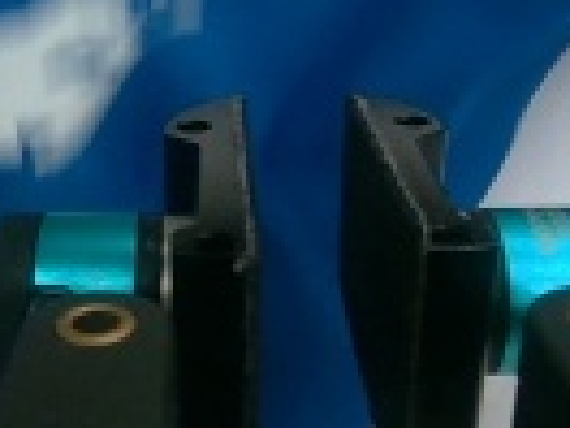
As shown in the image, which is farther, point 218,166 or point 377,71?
point 377,71

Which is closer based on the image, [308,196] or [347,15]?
[308,196]

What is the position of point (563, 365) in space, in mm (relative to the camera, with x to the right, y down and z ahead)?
(20, 11, 72)

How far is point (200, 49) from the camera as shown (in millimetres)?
161

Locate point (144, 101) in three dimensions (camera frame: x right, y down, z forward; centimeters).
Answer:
(-2.4, -1.9, 15.6)

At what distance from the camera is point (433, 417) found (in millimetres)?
88

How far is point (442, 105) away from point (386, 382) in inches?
2.55

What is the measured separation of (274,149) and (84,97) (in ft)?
0.12

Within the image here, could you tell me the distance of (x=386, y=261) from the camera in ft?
0.31

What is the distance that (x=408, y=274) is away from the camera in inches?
3.44

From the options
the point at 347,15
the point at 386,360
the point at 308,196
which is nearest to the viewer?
the point at 386,360

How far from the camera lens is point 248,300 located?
8.3cm

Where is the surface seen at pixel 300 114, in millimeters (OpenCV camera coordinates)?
(2, -16, 149)

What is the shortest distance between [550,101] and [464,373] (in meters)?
0.09

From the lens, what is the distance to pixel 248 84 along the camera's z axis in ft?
0.51

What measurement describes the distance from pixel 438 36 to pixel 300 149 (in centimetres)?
3.1

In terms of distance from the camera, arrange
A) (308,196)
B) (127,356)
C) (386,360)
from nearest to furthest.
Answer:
(127,356) < (386,360) < (308,196)

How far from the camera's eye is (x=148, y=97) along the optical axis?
0.512ft

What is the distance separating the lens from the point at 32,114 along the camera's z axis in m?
0.15

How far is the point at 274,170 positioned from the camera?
0.473ft

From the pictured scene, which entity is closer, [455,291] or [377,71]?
[455,291]
